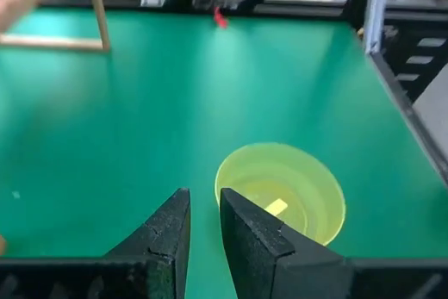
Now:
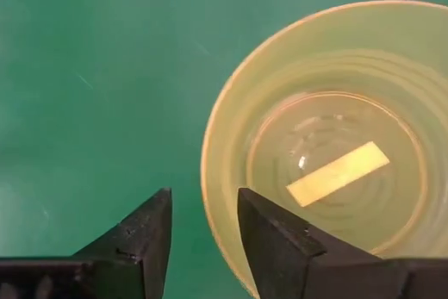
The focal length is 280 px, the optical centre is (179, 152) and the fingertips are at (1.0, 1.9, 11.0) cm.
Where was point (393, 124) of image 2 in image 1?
[288, 192]
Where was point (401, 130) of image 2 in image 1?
[291, 194]
